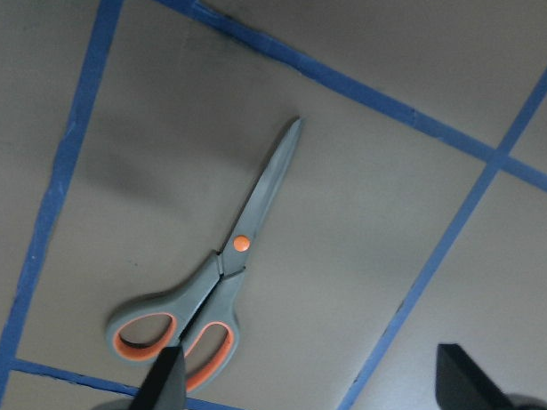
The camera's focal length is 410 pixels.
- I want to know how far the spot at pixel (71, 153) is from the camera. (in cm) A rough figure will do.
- 22cm
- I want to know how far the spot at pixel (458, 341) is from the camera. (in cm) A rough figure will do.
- 31cm
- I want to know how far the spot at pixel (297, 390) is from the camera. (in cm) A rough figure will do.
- 30cm
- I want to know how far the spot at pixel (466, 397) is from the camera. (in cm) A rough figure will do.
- 12cm
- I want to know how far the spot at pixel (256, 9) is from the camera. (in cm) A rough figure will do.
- 21cm
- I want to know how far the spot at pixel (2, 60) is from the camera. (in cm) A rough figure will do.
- 20cm
